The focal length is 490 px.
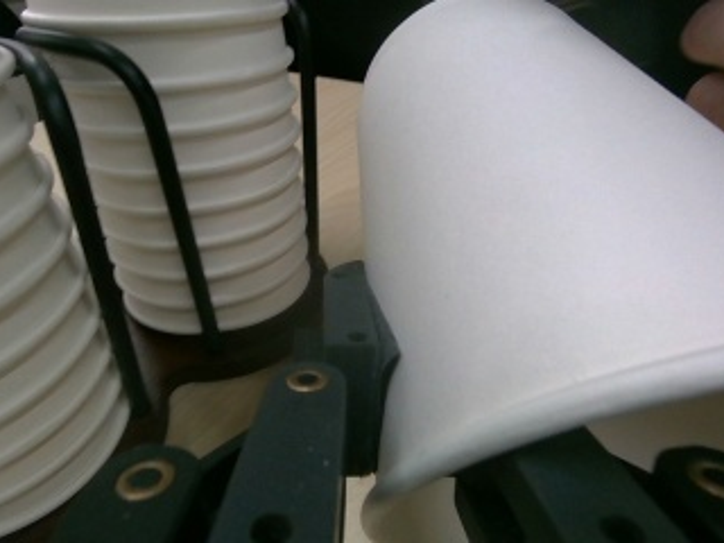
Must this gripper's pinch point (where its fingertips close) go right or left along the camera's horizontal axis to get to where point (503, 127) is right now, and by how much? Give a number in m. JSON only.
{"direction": "right", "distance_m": 0.021}

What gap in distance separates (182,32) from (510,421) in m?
0.138

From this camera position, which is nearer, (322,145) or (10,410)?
(10,410)

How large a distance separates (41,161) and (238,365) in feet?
0.347

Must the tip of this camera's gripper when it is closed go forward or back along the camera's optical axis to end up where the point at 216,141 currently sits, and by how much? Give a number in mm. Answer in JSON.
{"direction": "forward", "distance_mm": 45}

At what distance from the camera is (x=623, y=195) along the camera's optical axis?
0.227 ft

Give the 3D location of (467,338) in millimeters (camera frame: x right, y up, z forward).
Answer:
(15, -9, 71)

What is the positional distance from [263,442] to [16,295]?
0.091 metres

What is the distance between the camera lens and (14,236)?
111 millimetres

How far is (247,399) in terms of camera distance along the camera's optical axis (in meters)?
0.193

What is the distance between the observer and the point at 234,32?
0.493ft

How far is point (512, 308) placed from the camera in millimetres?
68

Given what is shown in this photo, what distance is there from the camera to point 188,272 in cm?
17.3

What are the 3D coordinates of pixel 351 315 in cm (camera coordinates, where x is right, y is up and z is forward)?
(-0.2, -0.8, 8.8)

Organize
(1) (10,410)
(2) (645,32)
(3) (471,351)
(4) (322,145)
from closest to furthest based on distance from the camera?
(3) (471,351), (1) (10,410), (2) (645,32), (4) (322,145)

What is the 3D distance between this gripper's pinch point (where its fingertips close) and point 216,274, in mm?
87

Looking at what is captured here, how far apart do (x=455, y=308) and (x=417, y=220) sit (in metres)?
0.020

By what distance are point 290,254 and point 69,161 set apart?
0.099 m

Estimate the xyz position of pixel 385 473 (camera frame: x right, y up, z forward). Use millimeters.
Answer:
(3, -30, 73)

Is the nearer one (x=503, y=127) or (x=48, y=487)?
(x=503, y=127)

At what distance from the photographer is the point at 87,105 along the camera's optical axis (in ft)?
0.485

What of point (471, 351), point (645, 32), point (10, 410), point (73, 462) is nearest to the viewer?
point (471, 351)

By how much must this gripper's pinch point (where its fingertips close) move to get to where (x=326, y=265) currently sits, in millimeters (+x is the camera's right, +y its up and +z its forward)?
(-20, 10, 133)

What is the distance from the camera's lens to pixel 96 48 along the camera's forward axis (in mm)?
129

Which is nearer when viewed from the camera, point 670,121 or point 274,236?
point 670,121

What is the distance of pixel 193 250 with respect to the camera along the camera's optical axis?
0.556 ft

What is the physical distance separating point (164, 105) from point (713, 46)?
0.550 ft
